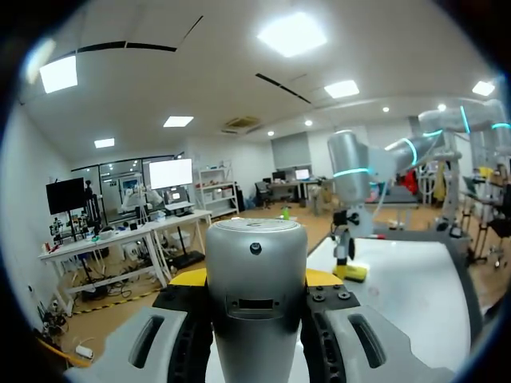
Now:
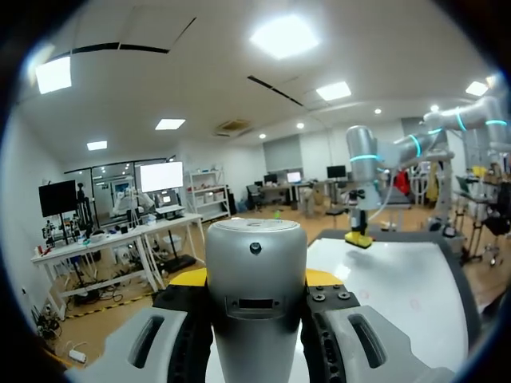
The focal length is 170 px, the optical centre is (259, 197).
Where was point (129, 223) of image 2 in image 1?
[138, 219]
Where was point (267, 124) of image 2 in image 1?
[275, 121]
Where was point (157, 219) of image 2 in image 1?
[167, 216]
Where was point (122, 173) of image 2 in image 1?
[130, 170]
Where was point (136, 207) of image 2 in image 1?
[144, 203]
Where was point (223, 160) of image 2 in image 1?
[232, 157]
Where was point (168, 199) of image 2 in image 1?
[178, 195]
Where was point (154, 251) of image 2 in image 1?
[163, 247]
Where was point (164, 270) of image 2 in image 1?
[172, 266]
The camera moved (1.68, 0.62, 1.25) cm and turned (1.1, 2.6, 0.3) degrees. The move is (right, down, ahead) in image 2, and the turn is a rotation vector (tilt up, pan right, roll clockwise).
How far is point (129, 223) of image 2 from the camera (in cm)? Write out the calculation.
In image 1: (138, 219)
Lens distortion: too large to triangulate
Estimated depth ≈ 216.0 cm
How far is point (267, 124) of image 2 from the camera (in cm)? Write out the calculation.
In image 1: (275, 121)
Lens distortion: too large to triangulate
Estimated depth ≈ 449.1 cm
